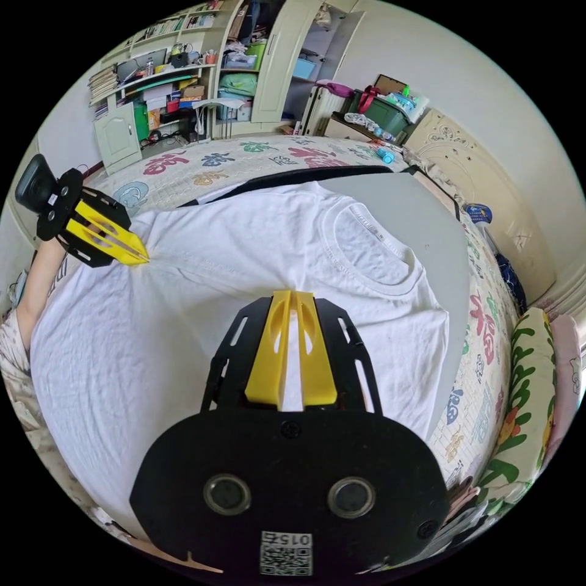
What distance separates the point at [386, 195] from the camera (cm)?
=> 50.1
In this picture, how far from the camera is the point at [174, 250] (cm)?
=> 21.9
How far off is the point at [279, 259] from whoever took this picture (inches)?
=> 10.0
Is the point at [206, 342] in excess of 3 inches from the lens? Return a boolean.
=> True
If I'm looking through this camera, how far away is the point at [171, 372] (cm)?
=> 15.4
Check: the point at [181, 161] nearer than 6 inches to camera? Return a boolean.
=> False
